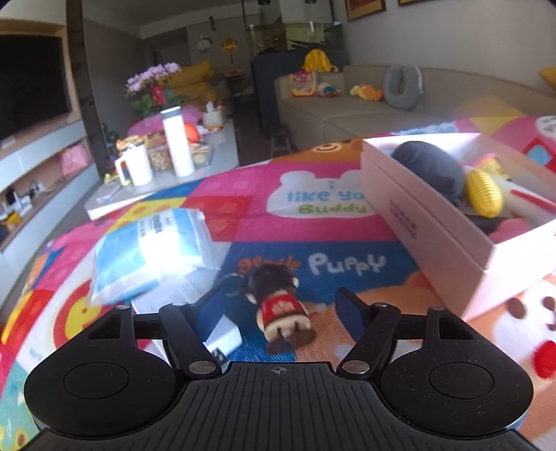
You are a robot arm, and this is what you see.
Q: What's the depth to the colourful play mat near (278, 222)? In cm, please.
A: 27.3 centimeters.
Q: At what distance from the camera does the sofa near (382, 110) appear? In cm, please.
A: 123.6 centimeters.
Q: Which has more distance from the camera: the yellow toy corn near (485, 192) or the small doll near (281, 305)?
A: The yellow toy corn.
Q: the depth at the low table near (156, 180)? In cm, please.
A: 79.3 centimeters.
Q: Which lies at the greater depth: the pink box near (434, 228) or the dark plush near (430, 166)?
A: The dark plush.
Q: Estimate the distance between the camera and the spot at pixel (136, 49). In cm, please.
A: 353.1 centimeters.
